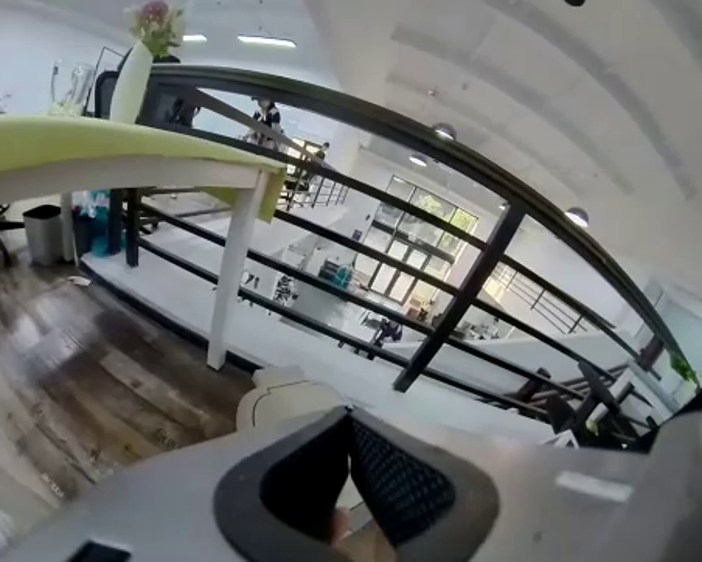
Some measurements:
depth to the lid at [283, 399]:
38.1cm
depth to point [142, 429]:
46.1cm
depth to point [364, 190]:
68.9cm
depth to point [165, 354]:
71.3cm
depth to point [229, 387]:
73.5cm
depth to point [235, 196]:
56.7cm
